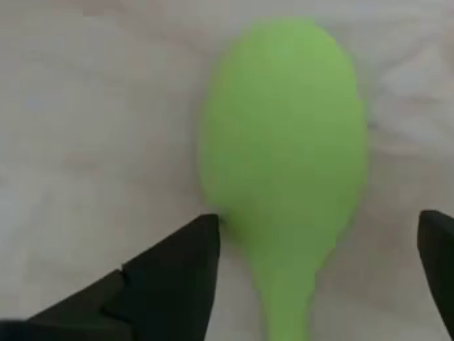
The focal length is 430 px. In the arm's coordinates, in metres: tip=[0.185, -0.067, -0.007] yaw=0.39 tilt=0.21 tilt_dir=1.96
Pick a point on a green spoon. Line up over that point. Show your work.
Green spoon: at (282, 133)
Going straight down, the gripper lands at: (312, 217)
Gap right in the picture ≈ -0.009 m
Gap up in the picture ≈ 0.023 m
Picture right, in the arm's axes = (cos(yaw), sin(yaw)) = (cos(0.39), sin(0.39)) = (0.925, 0.380)
Picture up, in the arm's axes = (-sin(yaw), cos(yaw)) = (-0.380, 0.925)
Move = gap right × picture right + gap up × picture up = -0.009 × (0.925, 0.380) + 0.023 × (-0.380, 0.925) = (-0.017, 0.018) m
Target = tip + move = (0.185, -0.067) + (-0.017, 0.018) = (0.168, -0.049) m
Distance to move = √((-0.017)² + 0.018²) = 0.025 m
Lined up already (within 0.02 m)? 0.025 ≥ 0.02, so no
